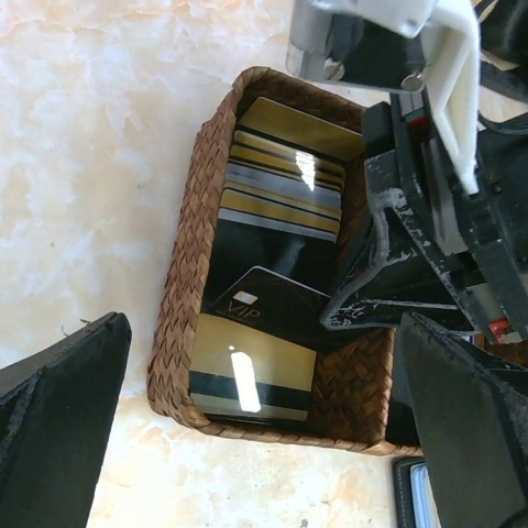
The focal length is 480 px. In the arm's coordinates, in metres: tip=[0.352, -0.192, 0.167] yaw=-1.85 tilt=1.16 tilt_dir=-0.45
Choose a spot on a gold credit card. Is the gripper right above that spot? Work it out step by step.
Gold credit card: at (270, 118)
Going straight down, the gripper lands at: (173, 356)
Gap right in the image ≈ 0.044 m
Gap up in the image ≈ 0.144 m
Image right, in the arm's axes = (cos(yaw), sin(yaw)) = (cos(-1.85), sin(-1.85)) = (-0.276, -0.961)
Image up, in the arm's axes = (-sin(yaw), cos(yaw)) = (0.961, -0.276)
Move = gap right × image right + gap up × image up = 0.044 × (-0.276, -0.961) + 0.144 × (0.961, -0.276) = (0.126, -0.082) m
New position = tip + move = (0.352, -0.192) + (0.126, -0.082) = (0.478, -0.274) m
Length of the move = √(0.126² + (-0.082)²) = 0.150 m
Lined up (within 0.02 m)? 0.150 ≥ 0.02, so no
